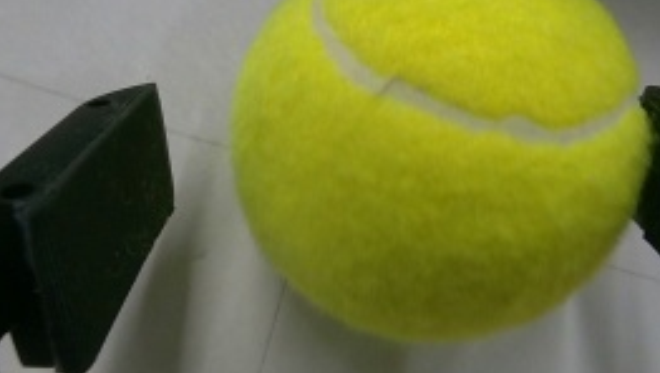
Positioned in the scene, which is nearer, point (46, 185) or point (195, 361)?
point (46, 185)

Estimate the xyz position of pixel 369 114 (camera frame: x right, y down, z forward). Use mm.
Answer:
(5, -9, 66)

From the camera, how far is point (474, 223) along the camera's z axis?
65 mm

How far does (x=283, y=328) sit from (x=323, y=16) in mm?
66

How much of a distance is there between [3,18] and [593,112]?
0.126 m

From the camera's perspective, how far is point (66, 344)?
63 millimetres

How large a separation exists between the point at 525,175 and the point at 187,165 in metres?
0.079

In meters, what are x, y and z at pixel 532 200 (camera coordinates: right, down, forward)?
(0.024, 0.002, 0.064)

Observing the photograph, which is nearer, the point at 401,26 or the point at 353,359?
the point at 401,26

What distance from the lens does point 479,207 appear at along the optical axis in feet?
0.210

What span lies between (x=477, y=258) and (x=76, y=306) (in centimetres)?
4.7

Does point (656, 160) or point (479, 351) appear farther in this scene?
point (479, 351)

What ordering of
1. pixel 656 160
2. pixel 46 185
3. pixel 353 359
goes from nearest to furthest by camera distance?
pixel 46 185 → pixel 656 160 → pixel 353 359

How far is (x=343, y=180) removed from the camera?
0.068 metres

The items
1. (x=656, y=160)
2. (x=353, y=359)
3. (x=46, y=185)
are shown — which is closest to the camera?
(x=46, y=185)

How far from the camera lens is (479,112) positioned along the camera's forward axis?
0.206 ft

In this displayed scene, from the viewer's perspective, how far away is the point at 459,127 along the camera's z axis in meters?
0.063

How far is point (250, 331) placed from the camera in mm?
111

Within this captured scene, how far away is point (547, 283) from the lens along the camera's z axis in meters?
0.069

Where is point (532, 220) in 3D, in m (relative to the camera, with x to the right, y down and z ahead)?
(0.024, 0.004, 0.064)

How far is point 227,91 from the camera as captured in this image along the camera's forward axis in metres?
0.129

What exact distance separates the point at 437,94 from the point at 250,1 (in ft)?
0.300

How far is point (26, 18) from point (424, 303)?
0.370 feet
